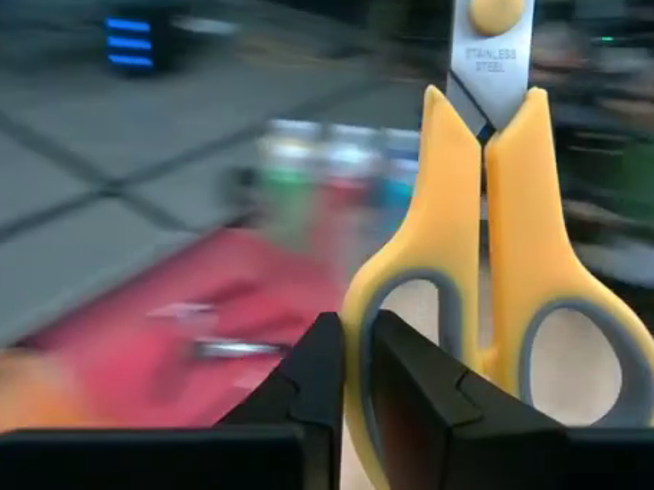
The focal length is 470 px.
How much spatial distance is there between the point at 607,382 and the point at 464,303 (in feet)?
1.955

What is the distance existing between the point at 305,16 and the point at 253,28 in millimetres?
495

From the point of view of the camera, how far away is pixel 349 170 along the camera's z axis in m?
0.602

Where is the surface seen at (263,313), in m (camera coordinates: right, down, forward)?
(-0.078, 0.085, 0.572)

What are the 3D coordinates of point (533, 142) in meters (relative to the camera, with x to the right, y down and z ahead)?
(0.045, -0.022, 0.103)

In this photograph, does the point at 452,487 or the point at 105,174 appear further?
the point at 105,174

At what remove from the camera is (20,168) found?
7.576 feet

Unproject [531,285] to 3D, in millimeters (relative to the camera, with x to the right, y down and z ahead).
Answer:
(44, 9, 102)

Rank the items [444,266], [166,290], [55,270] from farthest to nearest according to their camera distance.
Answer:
[55,270] → [166,290] → [444,266]

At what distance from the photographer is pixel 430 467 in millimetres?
64

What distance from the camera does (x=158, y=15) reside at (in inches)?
153.25

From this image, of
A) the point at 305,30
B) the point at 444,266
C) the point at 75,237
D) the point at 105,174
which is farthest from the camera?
the point at 305,30

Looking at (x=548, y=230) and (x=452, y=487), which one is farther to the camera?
(x=548, y=230)

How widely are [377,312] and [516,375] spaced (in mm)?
34

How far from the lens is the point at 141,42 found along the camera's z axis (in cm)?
387.0

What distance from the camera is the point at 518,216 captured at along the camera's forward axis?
10.2 cm

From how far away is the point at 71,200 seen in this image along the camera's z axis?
86.27 inches

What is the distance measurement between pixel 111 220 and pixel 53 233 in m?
0.251

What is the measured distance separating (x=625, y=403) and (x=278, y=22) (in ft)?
15.624

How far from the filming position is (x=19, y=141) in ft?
8.242

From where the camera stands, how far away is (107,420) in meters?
0.417

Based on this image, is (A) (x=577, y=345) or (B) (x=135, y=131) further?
(B) (x=135, y=131)

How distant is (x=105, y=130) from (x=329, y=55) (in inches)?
92.71
